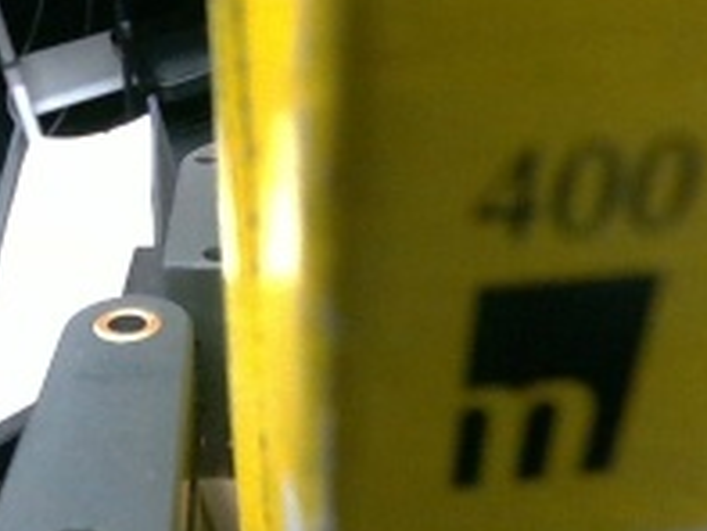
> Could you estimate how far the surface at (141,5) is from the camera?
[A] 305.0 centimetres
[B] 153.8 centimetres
B
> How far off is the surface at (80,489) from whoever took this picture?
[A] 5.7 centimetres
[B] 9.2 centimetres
A
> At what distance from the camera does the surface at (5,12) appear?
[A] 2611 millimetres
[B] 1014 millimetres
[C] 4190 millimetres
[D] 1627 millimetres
D
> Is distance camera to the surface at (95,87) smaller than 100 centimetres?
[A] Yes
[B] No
B
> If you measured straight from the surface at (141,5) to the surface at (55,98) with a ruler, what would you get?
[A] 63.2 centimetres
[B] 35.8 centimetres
B
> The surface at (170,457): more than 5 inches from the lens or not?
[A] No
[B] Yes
A
